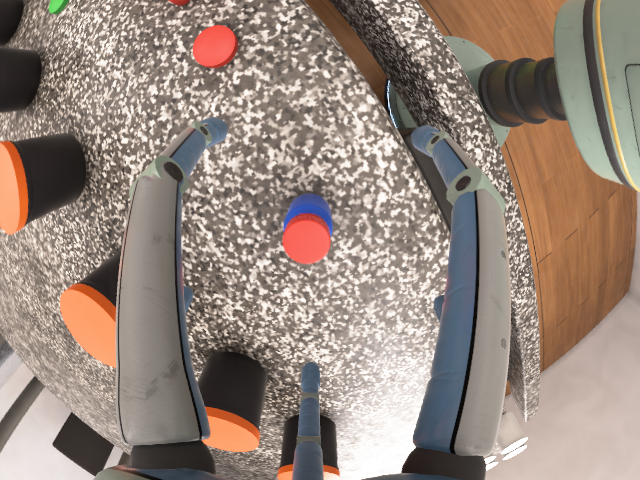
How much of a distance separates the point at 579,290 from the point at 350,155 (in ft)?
7.089

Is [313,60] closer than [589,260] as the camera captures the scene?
Yes

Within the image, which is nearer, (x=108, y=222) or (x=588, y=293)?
(x=108, y=222)

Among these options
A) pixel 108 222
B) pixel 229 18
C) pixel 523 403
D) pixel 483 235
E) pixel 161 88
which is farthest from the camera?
pixel 523 403

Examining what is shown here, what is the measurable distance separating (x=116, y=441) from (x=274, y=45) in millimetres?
1188

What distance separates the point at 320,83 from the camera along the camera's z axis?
22.1 centimetres

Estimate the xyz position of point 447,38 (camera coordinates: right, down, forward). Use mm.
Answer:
(385, -608, 591)

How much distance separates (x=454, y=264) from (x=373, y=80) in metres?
1.037

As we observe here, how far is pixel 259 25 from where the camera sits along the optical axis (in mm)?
196

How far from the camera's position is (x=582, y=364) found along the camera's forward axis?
1347 mm

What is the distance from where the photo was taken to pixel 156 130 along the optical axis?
0.232m

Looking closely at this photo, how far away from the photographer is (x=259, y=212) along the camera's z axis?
0.269m

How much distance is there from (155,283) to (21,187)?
27.7 centimetres

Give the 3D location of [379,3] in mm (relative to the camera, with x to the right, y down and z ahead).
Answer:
(71, -284, 230)

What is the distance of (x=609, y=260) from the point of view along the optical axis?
3.932 ft

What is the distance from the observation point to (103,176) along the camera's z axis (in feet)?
0.813

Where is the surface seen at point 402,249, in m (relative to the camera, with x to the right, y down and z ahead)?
(0.090, 0.010, 0.285)

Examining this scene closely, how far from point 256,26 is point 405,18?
0.180m

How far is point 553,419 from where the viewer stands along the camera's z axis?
1.213 meters

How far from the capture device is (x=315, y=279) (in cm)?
29.9

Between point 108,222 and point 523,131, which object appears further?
point 523,131

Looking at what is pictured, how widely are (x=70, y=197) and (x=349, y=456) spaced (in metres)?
0.723

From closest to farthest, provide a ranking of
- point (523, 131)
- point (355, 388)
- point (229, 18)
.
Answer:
point (229, 18)
point (355, 388)
point (523, 131)
